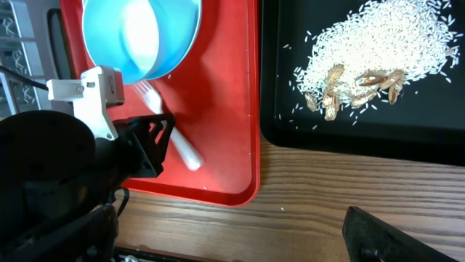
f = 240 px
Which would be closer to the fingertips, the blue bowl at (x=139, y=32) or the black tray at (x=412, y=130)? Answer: The black tray.
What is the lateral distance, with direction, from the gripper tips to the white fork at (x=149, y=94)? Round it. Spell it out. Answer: Twelve centimetres to the left.
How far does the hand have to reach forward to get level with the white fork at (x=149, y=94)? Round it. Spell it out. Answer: Twenty-seven centimetres.
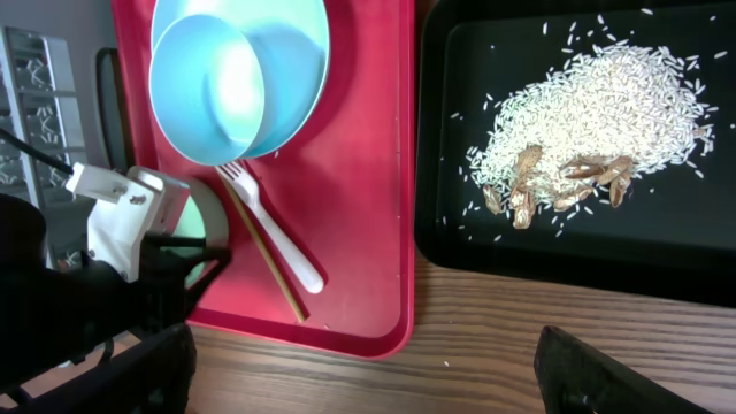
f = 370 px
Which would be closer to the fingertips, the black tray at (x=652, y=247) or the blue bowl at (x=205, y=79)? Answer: The black tray.
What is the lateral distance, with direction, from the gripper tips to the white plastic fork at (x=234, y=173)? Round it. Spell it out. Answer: Thirteen centimetres to the left.
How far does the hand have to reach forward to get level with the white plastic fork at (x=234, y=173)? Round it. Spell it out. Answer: Twenty-seven centimetres.
